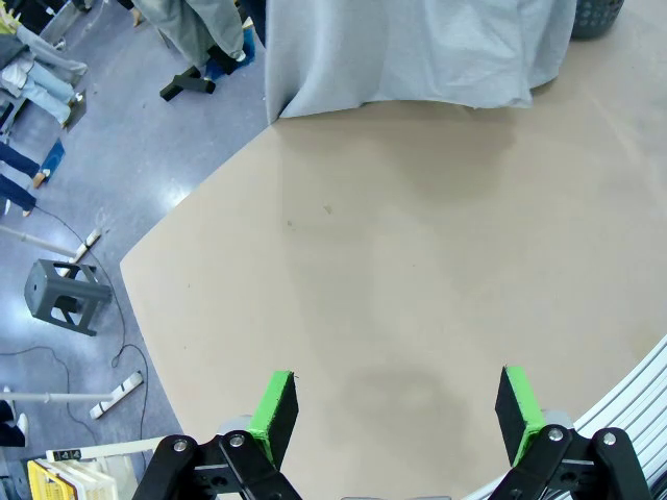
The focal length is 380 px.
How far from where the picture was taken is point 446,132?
0.47m

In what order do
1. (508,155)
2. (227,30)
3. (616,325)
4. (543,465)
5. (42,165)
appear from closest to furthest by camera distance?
(543,465) → (616,325) → (508,155) → (227,30) → (42,165)

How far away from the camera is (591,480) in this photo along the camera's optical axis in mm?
71

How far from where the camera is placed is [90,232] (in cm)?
202.1

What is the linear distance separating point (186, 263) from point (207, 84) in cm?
167.1

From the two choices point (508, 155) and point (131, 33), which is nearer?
point (508, 155)

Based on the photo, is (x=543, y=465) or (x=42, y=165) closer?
(x=543, y=465)

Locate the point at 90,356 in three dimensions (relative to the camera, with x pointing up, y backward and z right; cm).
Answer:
(-58.5, -180.9, -139.9)

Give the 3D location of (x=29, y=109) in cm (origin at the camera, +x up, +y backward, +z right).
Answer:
(166.0, -305.6, -345.5)

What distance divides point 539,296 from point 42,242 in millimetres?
2298

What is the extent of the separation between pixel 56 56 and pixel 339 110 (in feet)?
11.10

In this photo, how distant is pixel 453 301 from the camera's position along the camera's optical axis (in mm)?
422

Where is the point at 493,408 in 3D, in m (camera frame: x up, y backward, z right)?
(-0.174, -0.377, 0.182)

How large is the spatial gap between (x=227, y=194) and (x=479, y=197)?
0.37 metres

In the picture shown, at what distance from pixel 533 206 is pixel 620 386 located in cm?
24.6

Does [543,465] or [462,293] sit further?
[462,293]

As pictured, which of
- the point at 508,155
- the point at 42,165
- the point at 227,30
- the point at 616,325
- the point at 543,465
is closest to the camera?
the point at 543,465

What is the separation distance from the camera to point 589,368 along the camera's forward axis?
348mm

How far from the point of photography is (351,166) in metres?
0.51

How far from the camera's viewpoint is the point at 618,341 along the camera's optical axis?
341mm

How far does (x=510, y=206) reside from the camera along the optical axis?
421 millimetres

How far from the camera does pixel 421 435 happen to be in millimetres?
397

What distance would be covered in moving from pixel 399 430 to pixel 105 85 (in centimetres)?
314.9
